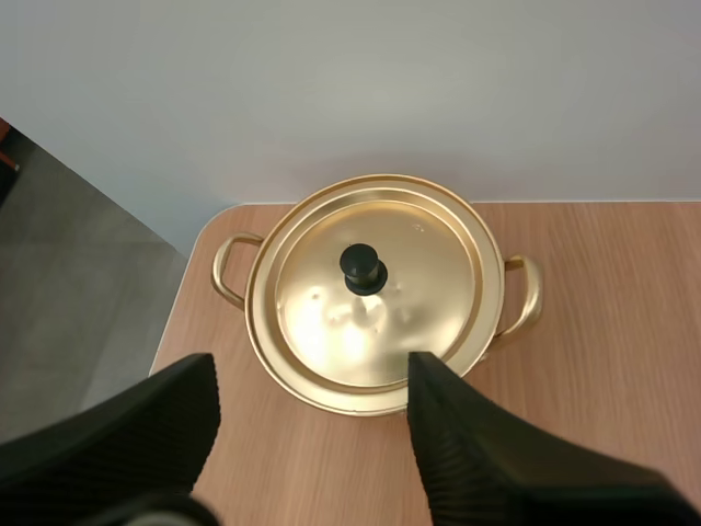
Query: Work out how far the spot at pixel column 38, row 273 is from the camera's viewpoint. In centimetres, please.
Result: 150.8 cm
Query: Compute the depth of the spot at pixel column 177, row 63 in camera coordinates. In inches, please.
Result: 10.7 in
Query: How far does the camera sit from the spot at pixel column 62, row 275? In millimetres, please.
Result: 1475 mm
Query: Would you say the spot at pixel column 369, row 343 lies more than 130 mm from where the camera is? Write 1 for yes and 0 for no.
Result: 1
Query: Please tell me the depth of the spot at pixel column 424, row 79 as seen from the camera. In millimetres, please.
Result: 259 mm
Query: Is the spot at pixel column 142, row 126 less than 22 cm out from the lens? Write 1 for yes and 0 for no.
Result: 0
